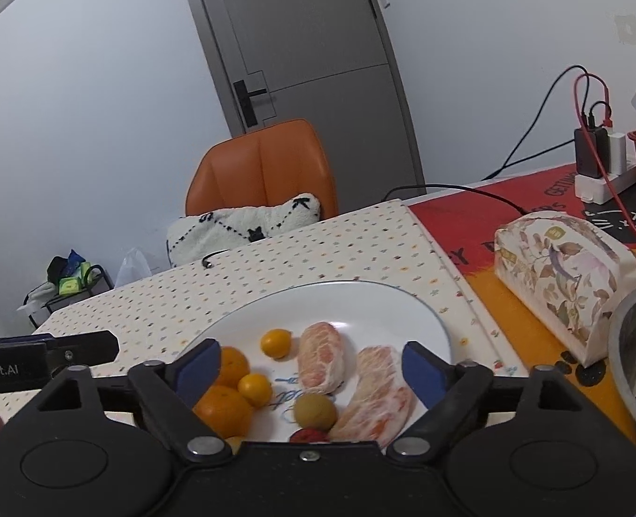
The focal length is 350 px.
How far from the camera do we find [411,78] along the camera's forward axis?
1.444 m

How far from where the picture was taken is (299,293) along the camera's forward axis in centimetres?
30.8

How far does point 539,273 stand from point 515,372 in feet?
0.258

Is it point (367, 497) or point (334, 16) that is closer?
point (367, 497)

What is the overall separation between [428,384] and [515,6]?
3.056 feet

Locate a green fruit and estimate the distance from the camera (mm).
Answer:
(315, 411), 198 mm

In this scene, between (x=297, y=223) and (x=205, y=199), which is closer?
(x=297, y=223)

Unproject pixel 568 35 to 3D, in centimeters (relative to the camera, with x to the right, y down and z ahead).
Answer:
(52.9, -46.7, 48.1)

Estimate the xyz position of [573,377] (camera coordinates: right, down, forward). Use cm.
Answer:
(17.3, 7.9, 18.0)

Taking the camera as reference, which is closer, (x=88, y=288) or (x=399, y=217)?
(x=399, y=217)

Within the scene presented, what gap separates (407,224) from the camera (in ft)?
1.497

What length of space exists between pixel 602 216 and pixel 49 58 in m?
2.344

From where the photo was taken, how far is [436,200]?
50.9 centimetres

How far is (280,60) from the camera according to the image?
58.91 inches

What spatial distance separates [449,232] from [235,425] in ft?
1.094

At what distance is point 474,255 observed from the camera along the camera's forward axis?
1.161ft

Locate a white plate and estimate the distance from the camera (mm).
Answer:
(394, 308), 260 mm

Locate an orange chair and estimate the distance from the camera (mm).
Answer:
(262, 172), 990 mm

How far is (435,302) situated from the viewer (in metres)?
0.289

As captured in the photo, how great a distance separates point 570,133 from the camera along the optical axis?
0.621 m
